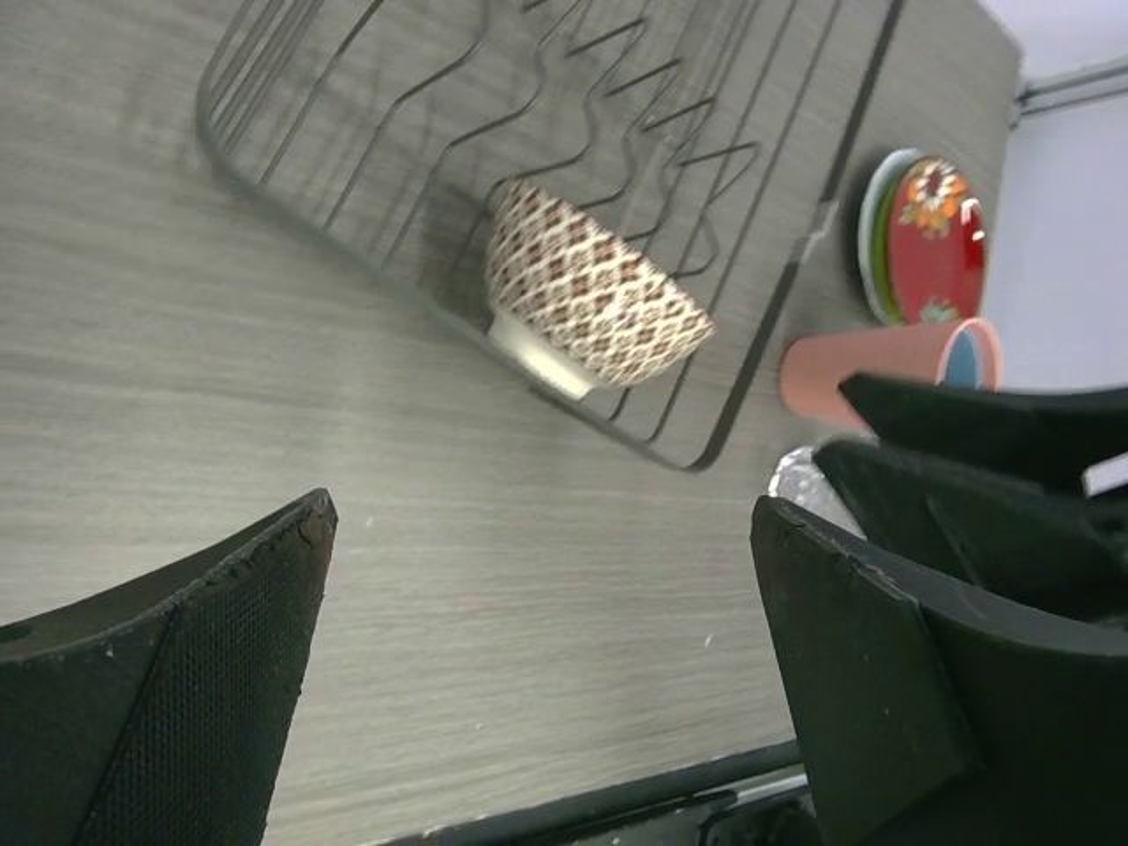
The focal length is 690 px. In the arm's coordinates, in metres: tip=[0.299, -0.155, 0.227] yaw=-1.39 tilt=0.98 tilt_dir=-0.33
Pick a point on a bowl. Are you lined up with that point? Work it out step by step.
Bowl: pixel (589, 316)
Spot straight below the gripper: (281, 443)
Gap right in the image ≈ 0.088 m
Gap up in the image ≈ 0.054 m
Image right, in the arm's axes = (cos(yaw), sin(yaw)) = (cos(-1.39), sin(-1.39)) = (0.180, -0.984)
Image up, in the arm's axes = (-sin(yaw), cos(yaw)) = (0.984, 0.180)
Move = gap right × image right + gap up × image up = 0.088 × (0.180, -0.984) + 0.054 × (0.984, 0.180) = (0.069, -0.077) m
Target = tip + move = (0.299, -0.155) + (0.069, -0.077) = (0.368, -0.232) m
Distance to move = √(0.069² + (-0.077)²) = 0.103 m
Lined up (within 0.02 m)? 0.103 ≥ 0.02, so no
